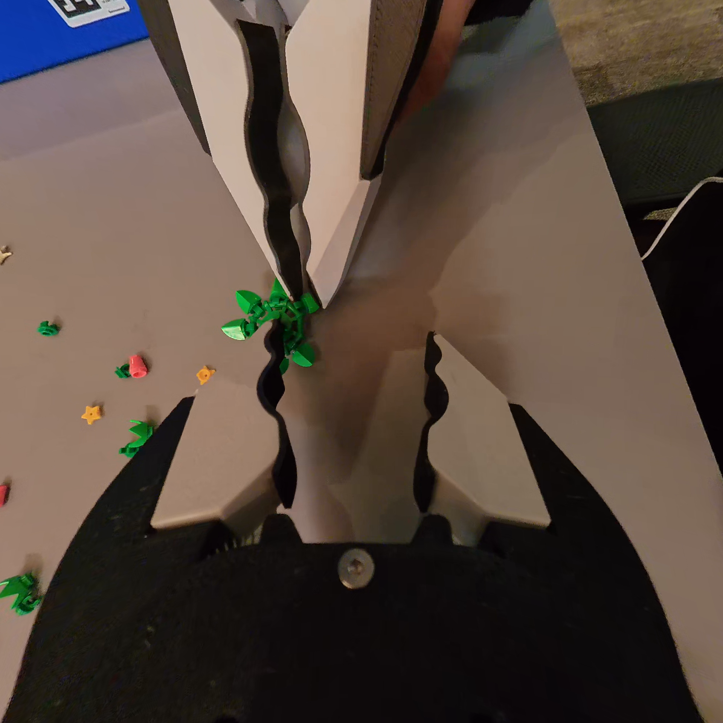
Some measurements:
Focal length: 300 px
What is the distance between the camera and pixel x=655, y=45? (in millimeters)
983mm.

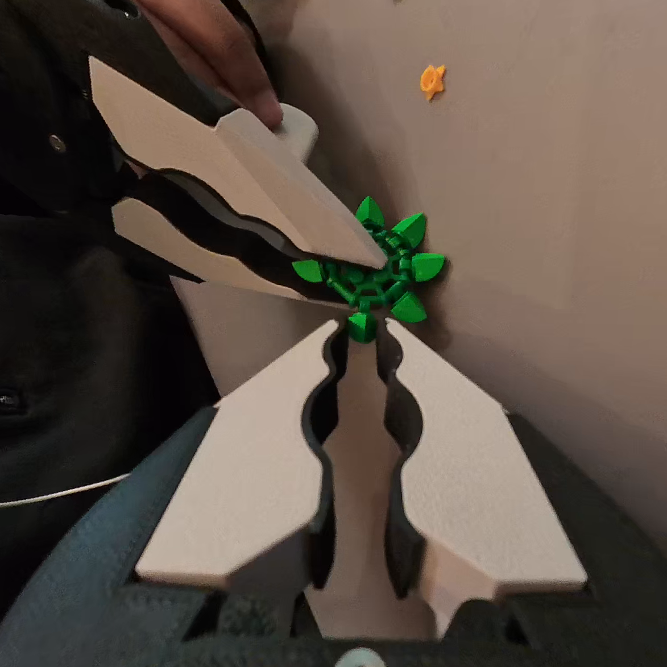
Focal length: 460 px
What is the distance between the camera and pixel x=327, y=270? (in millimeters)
159mm.

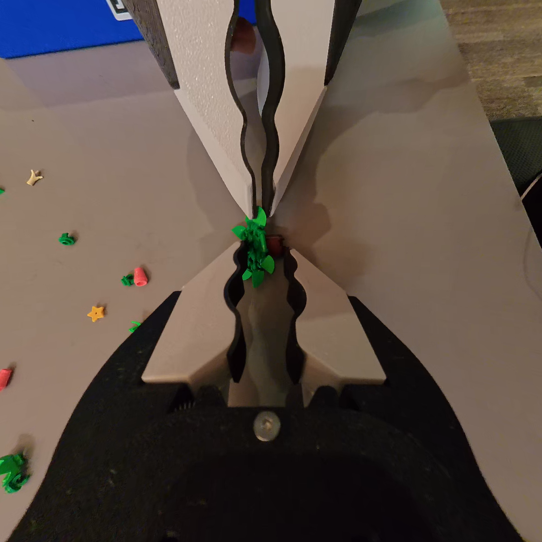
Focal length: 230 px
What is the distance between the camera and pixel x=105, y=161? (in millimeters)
179mm.

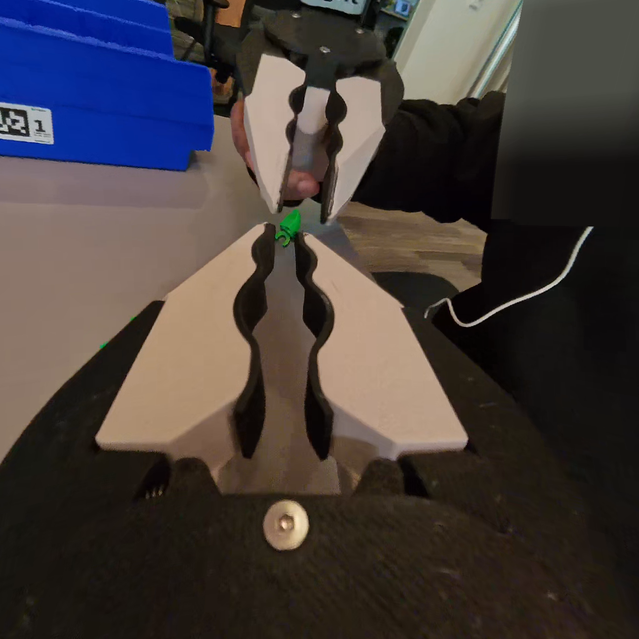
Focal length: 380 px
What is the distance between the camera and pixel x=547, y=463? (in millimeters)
69mm.

